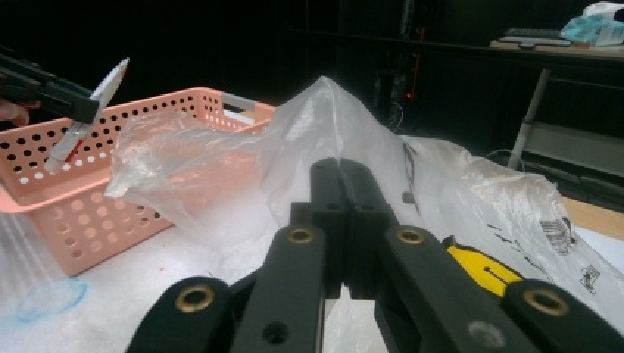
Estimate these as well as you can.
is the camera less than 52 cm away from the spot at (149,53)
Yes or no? no
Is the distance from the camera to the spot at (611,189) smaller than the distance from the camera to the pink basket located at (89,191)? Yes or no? no
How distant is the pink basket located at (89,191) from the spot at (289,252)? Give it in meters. It comes to 0.268 m.
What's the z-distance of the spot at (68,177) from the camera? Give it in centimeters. Estimated at 42.0 cm.
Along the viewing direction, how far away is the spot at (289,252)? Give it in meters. Approximately 0.066 m.
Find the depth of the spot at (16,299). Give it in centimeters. 26.6 cm.
